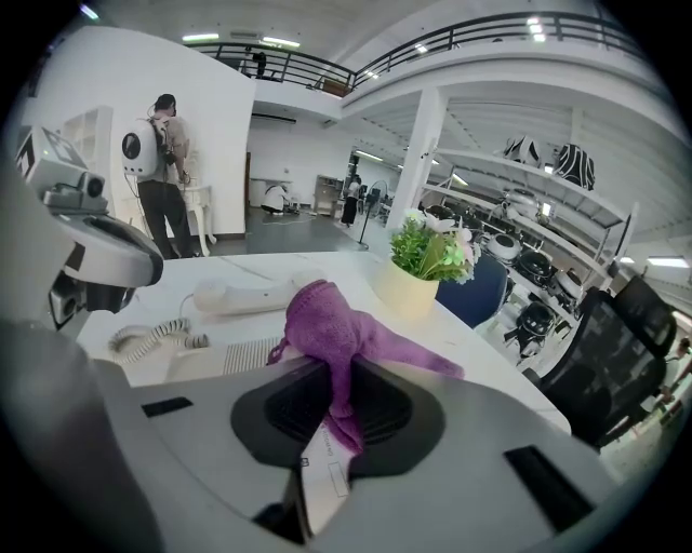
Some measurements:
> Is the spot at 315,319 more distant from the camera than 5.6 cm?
Yep
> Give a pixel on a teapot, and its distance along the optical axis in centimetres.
Not in the image
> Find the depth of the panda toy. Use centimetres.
Not found
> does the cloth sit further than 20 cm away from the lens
Nope
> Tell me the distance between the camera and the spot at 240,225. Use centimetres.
207 cm
